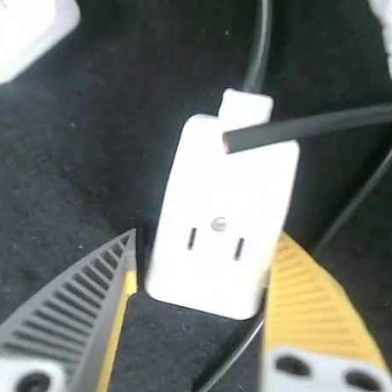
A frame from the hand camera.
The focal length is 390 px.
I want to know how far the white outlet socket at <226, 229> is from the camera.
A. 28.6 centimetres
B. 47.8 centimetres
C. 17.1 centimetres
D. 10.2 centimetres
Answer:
D. 10.2 centimetres
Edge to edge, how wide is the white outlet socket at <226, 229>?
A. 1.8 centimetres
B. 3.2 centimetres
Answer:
B. 3.2 centimetres
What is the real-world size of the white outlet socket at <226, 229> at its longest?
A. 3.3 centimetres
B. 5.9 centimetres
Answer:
B. 5.9 centimetres
